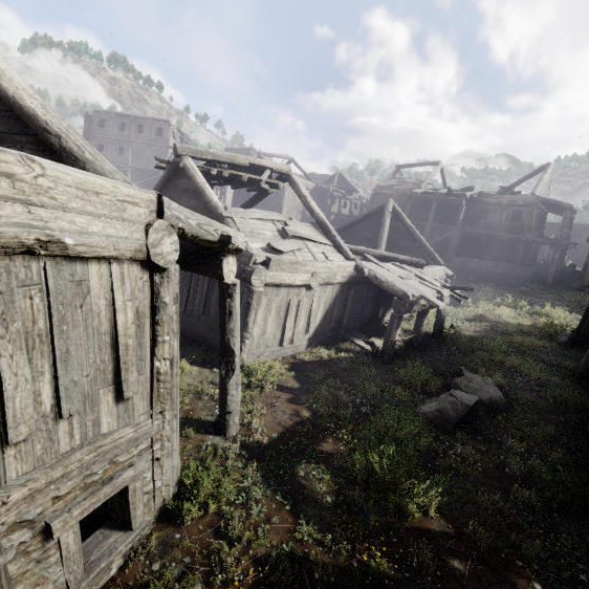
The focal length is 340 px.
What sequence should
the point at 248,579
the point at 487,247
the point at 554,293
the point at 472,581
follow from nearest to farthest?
the point at 248,579 < the point at 472,581 < the point at 554,293 < the point at 487,247

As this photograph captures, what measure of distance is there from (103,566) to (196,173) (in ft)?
34.0

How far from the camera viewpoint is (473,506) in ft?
20.8

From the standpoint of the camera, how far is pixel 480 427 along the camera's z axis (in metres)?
8.96

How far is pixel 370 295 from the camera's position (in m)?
14.4

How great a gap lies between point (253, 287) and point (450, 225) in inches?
977

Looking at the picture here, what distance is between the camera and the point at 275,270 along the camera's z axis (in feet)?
33.0

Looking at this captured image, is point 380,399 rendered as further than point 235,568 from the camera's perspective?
Yes

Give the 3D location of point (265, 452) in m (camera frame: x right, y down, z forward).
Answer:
(-0.60, 3.21, 6.81)

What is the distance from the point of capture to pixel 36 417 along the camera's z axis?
3.12 m

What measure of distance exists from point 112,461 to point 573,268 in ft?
125

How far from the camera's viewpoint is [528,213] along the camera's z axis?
27.2 metres

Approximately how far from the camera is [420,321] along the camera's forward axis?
13630 mm

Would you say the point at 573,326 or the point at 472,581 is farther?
the point at 573,326

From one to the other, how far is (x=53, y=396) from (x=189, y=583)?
3.17m

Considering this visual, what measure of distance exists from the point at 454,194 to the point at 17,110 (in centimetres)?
3102

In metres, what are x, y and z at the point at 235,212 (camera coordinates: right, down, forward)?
(-1.90, -2.63, 10.67)

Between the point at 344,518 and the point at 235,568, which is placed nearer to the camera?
the point at 235,568

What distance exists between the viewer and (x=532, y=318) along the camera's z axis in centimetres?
1965

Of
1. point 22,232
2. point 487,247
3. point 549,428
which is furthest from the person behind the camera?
point 487,247

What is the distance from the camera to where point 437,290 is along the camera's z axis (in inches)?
516

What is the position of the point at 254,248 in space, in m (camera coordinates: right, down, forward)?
(-1.21, -1.36, 9.95)

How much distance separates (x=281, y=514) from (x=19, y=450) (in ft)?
13.4
